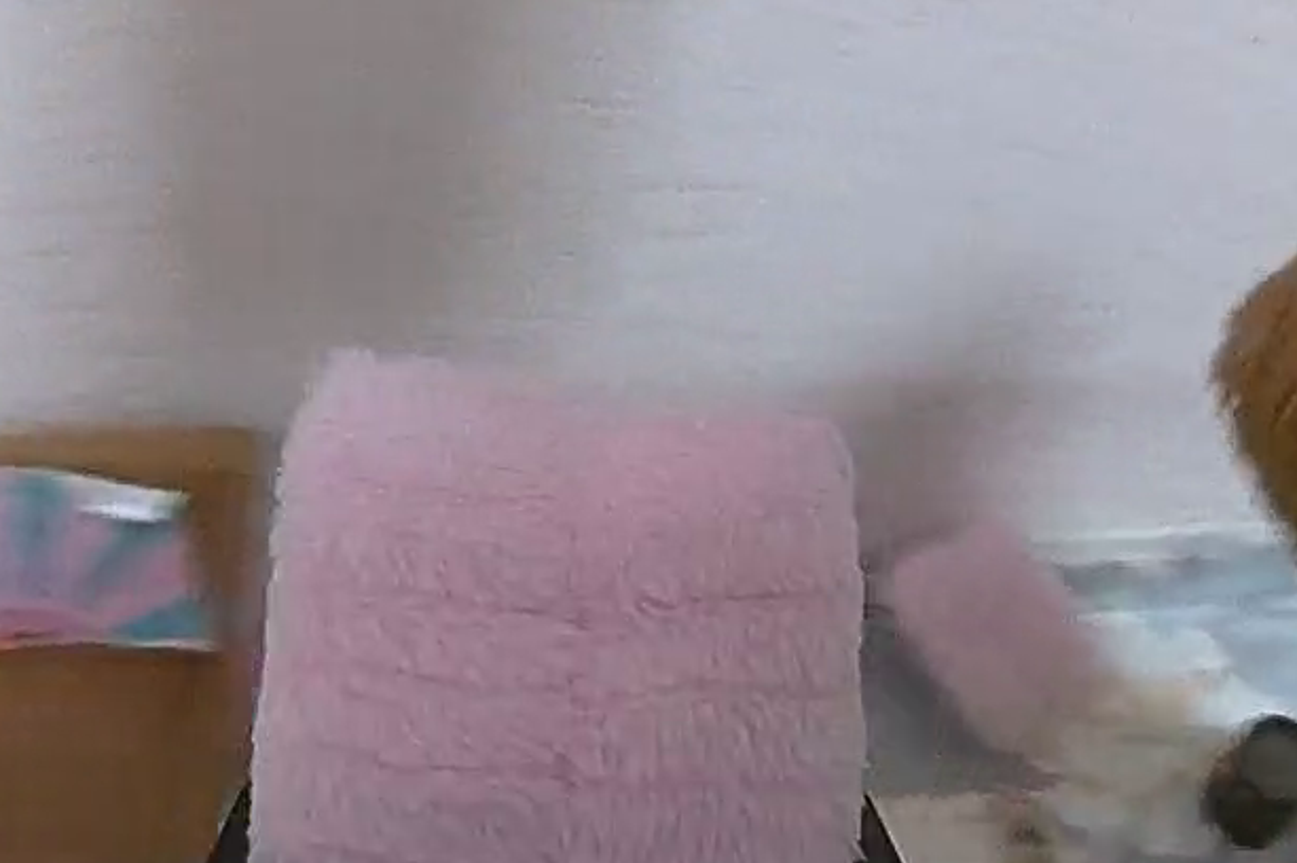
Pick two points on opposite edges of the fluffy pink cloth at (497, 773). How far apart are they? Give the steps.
True size ≈ 5.0 cm
Endpoints: (255, 753), (858, 804)
Apparent size = √((858 - 255)² + (804 - 753)²) = 605 px
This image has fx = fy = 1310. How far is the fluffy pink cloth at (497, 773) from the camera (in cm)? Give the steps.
Distance = focal length × true size / apparent size = 1310 × 5.0 / 605 = 10.8 cm
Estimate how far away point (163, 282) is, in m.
0.33
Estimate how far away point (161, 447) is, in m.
0.37
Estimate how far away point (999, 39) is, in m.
0.29
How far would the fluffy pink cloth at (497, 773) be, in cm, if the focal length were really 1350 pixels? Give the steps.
Distance = focal length × true size / apparent size = 1350 × 5.0 / 605 = 11.2 cm
